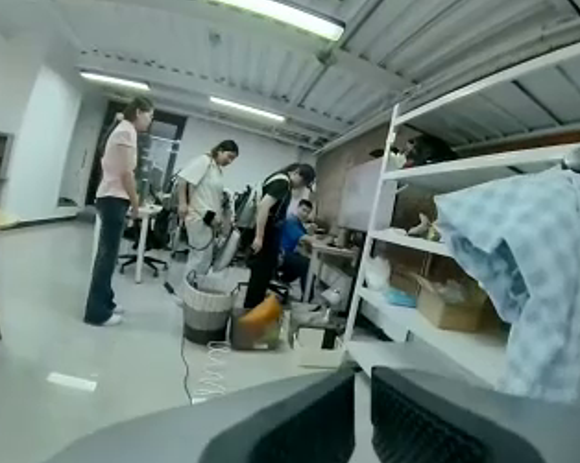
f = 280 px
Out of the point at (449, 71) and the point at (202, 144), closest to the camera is the point at (449, 71).
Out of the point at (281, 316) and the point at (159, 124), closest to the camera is the point at (281, 316).
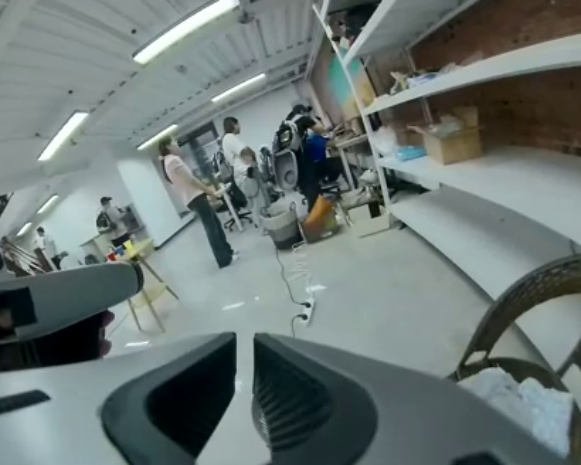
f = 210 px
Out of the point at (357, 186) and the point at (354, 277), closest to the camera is the point at (354, 277).
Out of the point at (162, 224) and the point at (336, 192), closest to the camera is the point at (336, 192).
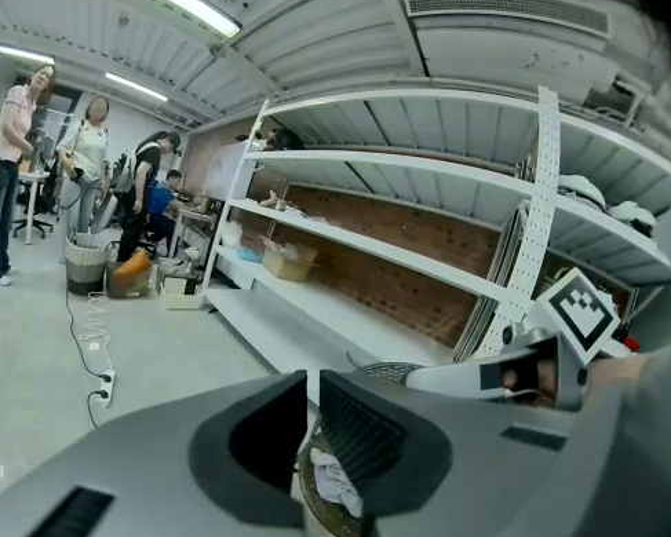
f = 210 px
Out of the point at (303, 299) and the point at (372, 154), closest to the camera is the point at (372, 154).
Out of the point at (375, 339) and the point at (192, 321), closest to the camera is the point at (375, 339).
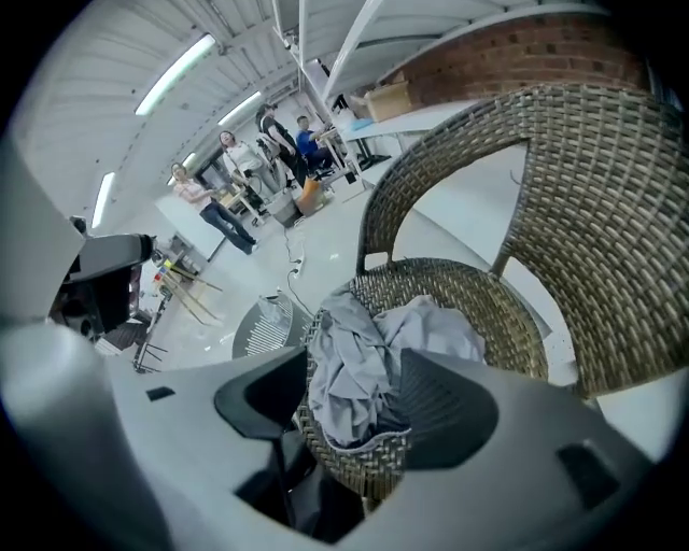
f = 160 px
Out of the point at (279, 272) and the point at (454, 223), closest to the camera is the point at (454, 223).
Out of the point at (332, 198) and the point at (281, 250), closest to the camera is the point at (281, 250).
